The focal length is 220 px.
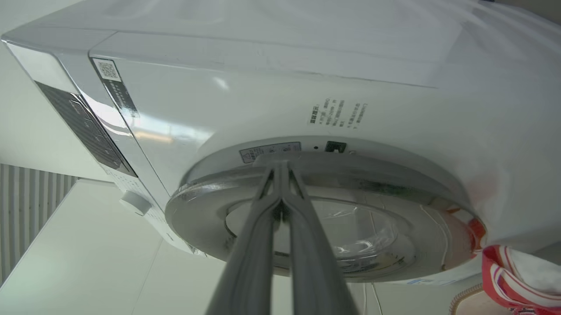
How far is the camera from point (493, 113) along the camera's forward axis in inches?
7.08

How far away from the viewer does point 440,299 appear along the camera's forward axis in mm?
656

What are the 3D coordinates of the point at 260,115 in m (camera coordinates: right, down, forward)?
(-0.016, -0.038, 0.205)

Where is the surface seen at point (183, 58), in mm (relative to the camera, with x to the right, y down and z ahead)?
(-77, -79, 176)

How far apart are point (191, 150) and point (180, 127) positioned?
1.39 inches

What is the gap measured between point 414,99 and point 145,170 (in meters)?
0.333

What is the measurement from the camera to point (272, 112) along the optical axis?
0.201m

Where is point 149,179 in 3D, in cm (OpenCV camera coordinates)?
(-19.1, 3.5, 32.1)

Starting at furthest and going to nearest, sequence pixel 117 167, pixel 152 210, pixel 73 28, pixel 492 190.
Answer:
pixel 152 210
pixel 117 167
pixel 492 190
pixel 73 28

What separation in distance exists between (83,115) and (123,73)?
107mm

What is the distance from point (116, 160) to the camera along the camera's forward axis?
0.306 m

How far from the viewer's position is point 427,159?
0.226 m

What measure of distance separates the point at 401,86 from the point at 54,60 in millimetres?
306

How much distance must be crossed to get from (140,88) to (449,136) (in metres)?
0.291

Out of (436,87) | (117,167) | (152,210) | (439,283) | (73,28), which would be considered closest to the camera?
(436,87)

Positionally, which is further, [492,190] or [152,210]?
[152,210]

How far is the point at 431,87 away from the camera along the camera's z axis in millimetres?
172

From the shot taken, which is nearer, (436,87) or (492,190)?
(436,87)

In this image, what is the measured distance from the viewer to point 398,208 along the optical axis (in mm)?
211

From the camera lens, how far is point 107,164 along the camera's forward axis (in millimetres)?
330

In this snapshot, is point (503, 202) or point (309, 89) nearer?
point (309, 89)

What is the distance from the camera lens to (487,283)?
35.7 cm

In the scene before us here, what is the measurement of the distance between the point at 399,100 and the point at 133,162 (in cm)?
32.6
